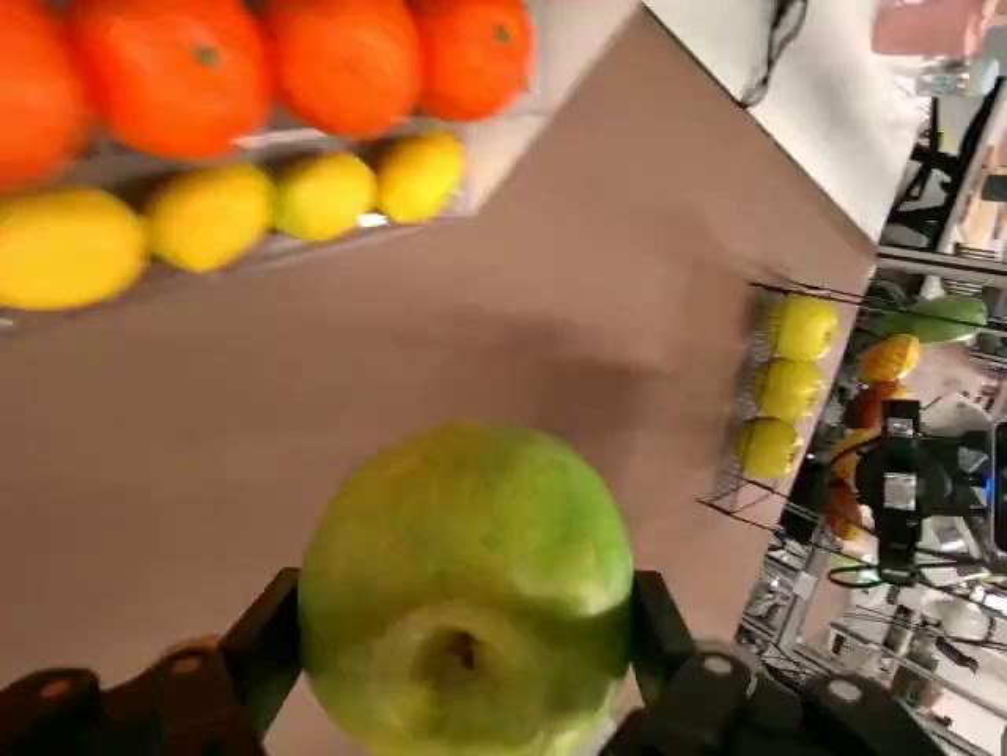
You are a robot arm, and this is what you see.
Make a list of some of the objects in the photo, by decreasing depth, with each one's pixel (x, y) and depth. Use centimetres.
1. yellow lemon: [767, 448], 101.9 cm
2. yellow lemon: [785, 389], 96.3 cm
3. yellow lemon: [796, 326], 93.9 cm
4. yellow lemon: [419, 175], 41.7 cm
5. yellow lemon: [321, 197], 38.4 cm
6. yellow lemon: [202, 219], 34.4 cm
7. yellow lemon: [68, 248], 29.3 cm
8. orange fruit: [477, 54], 28.3 cm
9. orange fruit: [351, 68], 26.0 cm
10. orange fruit: [173, 79], 22.7 cm
11. orange fruit: [44, 109], 19.8 cm

